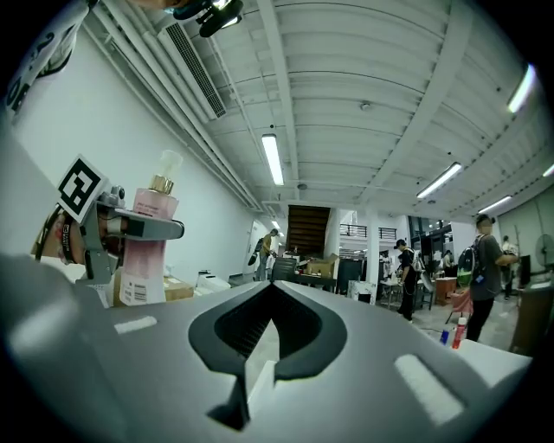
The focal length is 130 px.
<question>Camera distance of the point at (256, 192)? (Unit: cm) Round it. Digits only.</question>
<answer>368</answer>
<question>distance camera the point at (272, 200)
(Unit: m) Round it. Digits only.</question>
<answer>3.91</answer>
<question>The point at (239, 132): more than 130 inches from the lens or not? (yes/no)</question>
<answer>No</answer>
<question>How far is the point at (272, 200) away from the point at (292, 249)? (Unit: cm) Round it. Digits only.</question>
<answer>180</answer>
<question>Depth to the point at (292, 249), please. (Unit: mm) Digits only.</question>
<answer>4376</answer>
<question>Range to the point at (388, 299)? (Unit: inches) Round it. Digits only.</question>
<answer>95</answer>
